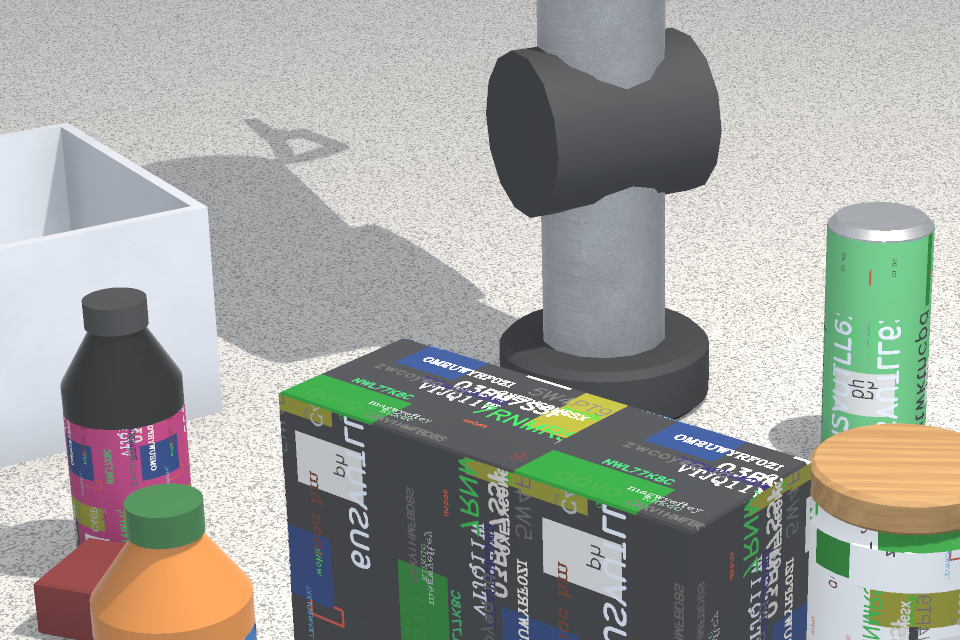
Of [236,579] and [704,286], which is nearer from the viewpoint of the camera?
[236,579]

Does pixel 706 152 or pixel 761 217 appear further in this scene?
pixel 761 217

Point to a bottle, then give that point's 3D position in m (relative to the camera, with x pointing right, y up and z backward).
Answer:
[120, 414], at (-0.166, -0.044, -1.054)

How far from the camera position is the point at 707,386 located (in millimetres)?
1269

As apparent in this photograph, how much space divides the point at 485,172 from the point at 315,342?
1.123 ft

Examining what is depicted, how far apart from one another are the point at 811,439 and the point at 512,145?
0.223 metres

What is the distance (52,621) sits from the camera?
103.6 centimetres

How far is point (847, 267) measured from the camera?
3.718 ft

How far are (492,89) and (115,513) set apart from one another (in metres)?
0.322

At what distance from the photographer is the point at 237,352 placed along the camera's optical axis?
1.356 m

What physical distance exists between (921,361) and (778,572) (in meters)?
0.485

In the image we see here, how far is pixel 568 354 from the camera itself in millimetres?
1246

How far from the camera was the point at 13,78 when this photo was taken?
6.410ft

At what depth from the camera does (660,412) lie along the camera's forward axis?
1.233 meters

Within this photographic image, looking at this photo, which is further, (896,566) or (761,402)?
(761,402)

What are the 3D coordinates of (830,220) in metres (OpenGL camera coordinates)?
(0.176, 0.050, -1.147)

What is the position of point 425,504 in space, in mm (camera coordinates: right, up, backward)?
(-17, -58, -718)

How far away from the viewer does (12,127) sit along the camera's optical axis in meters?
1.814
